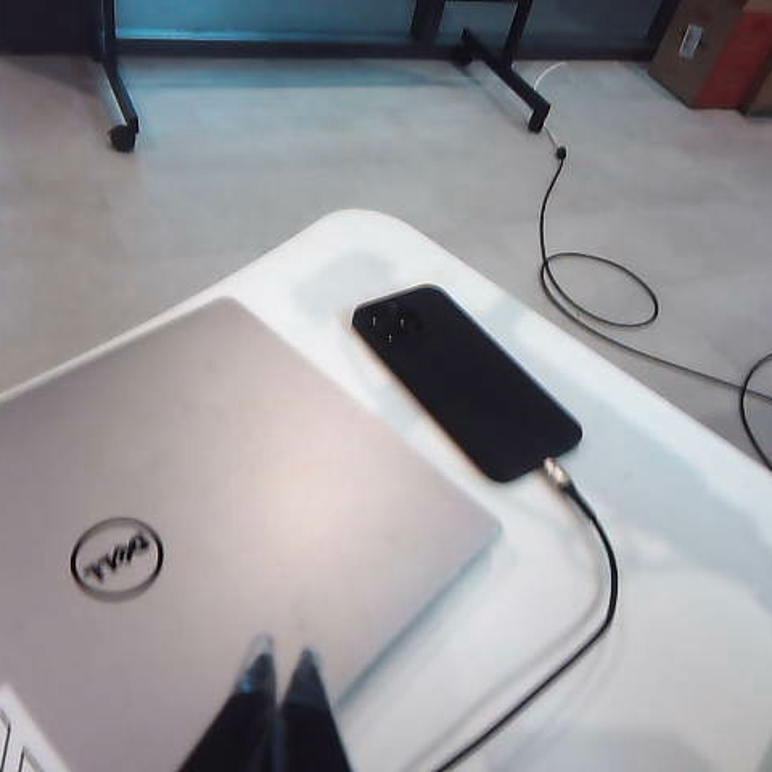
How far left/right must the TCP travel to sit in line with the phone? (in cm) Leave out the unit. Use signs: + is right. +9.7
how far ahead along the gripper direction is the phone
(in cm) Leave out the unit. 32.8
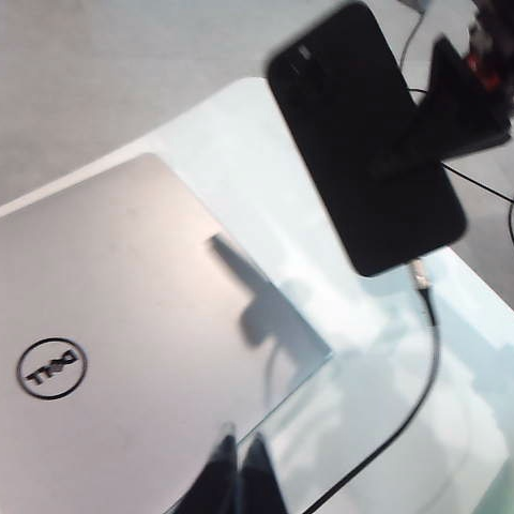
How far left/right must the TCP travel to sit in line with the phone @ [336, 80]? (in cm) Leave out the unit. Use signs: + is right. +3.7
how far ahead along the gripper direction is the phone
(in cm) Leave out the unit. 26.2
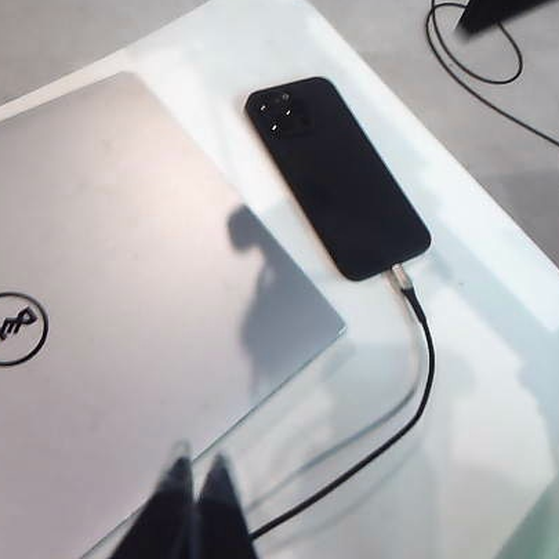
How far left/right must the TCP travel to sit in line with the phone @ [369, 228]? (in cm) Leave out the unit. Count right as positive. +8.3
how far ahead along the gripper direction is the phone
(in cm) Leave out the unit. 32.1
